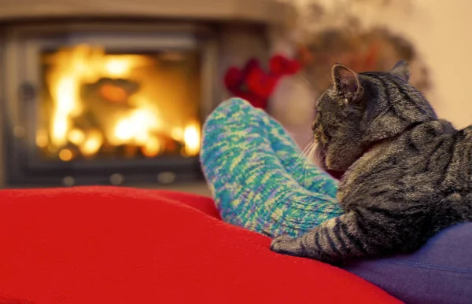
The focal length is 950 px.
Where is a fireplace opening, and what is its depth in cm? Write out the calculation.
Pixel: (107, 103)
Opposite edges: (6, 119), (215, 86)
Size in pixels = √((215 - 6)² + (119 - 86)²) = 212 px
Physical size ≈ 57.9 cm
Depth = focal length · physical size / size in pixels = 950 · 57.9 / 212 = 259.5 cm
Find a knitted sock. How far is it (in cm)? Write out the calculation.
Pixel: (262, 173)
Opposite edges: (207, 119), (314, 225)
Size in pixels = √((314 - 207)² + (225 - 119)²) = 151 px
Physical size ≈ 22.2 cm
Depth = focal length · physical size / size in pixels = 950 · 22.2 / 151 = 139.7 cm
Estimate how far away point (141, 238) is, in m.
1.22
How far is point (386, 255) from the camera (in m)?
1.23
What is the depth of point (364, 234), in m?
1.23
